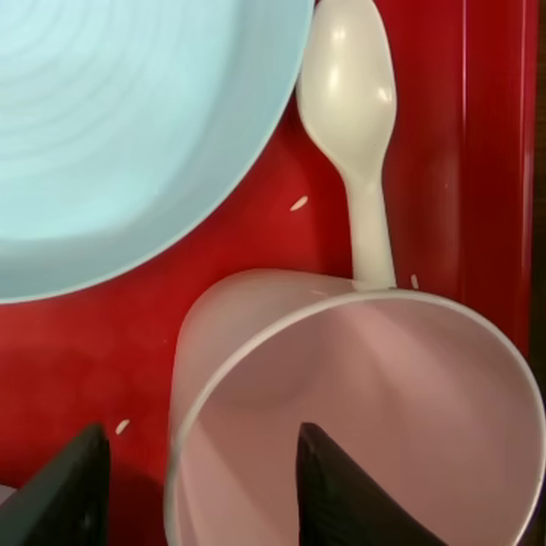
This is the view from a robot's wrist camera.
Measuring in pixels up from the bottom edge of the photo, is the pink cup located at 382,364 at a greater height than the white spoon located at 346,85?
No.
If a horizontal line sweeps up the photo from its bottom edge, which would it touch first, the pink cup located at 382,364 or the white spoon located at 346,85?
The pink cup.
